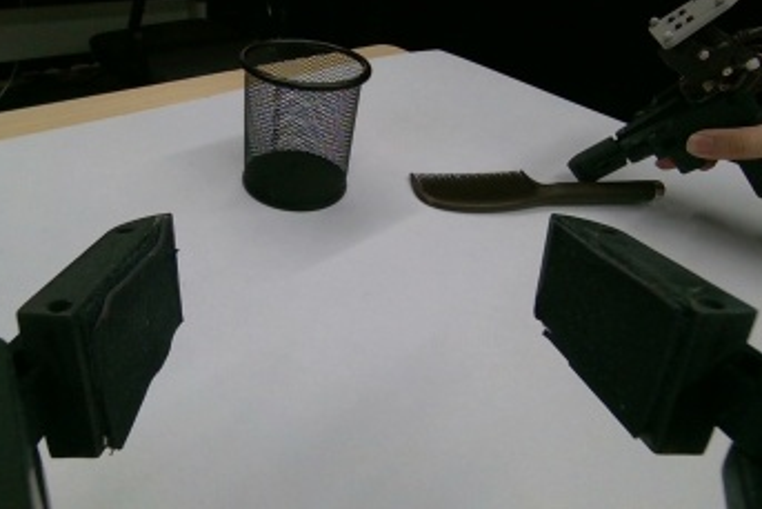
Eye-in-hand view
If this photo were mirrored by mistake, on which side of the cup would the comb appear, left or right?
left
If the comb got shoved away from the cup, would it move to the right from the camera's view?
yes
